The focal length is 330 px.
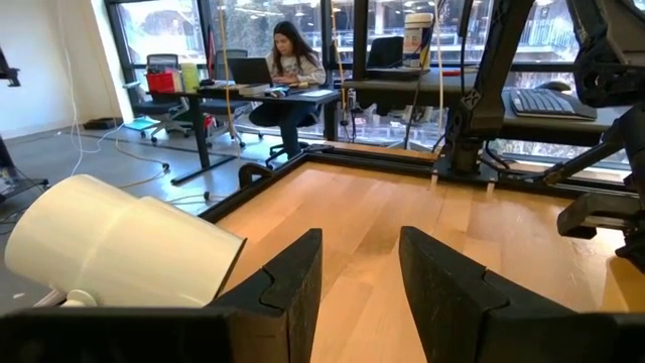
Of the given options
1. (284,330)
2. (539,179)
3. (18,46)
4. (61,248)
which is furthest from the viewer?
(18,46)

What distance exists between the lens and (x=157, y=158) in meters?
3.36

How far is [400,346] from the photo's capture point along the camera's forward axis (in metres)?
0.33

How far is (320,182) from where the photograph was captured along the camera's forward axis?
2.293ft

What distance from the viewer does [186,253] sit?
0.837ft

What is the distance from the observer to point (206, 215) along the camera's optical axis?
1.791ft

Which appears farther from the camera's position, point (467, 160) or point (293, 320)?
point (467, 160)

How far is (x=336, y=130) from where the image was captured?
2.45m

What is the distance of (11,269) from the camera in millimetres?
243

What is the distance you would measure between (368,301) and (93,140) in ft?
15.51

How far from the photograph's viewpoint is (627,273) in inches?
11.79

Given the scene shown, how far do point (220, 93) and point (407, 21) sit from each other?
151.4 centimetres

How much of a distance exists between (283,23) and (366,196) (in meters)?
2.23

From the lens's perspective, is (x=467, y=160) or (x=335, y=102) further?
(x=335, y=102)

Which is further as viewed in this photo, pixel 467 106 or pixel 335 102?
pixel 335 102

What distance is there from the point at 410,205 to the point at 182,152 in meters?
3.40

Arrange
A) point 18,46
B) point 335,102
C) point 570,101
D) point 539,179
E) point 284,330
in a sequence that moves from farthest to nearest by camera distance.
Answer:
1. point 18,46
2. point 335,102
3. point 570,101
4. point 539,179
5. point 284,330

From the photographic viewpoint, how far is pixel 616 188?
1.954ft

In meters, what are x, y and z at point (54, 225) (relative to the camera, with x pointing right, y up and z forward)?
(-0.198, -0.030, 0.236)

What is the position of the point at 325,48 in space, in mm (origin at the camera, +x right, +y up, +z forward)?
(-4, 1374, 3292)

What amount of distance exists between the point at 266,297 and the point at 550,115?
3.364 ft

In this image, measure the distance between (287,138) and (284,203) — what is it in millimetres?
2028

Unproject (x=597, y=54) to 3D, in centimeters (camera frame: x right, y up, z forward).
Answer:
(30.9, 14.8, 36.7)
